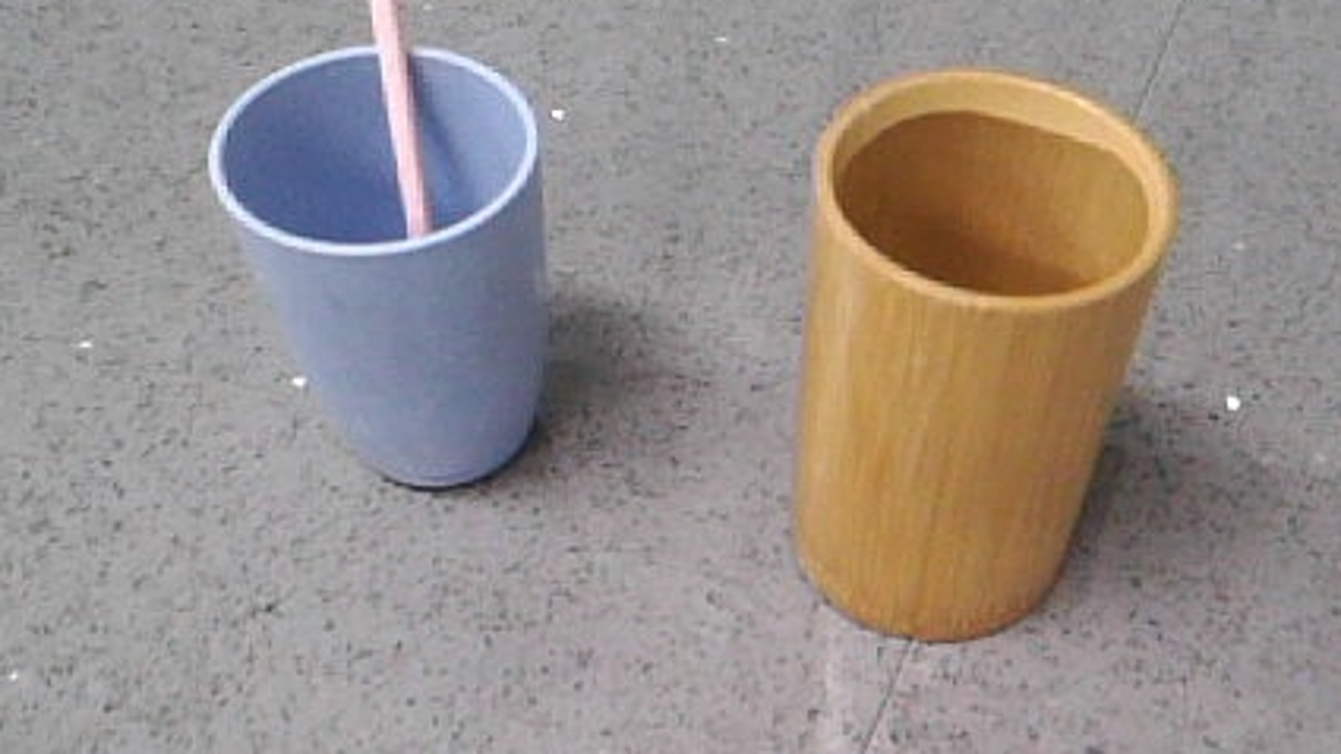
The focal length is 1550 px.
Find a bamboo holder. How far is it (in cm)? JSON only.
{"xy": [992, 212], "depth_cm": 39.6}
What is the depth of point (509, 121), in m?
0.403
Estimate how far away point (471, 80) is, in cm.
40.6
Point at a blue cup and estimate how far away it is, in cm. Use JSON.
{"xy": [418, 335], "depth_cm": 38.5}
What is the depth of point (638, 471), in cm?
45.9
